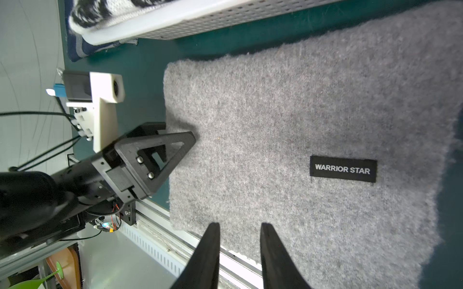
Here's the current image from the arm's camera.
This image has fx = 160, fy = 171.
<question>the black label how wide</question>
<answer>0.7 inches</answer>
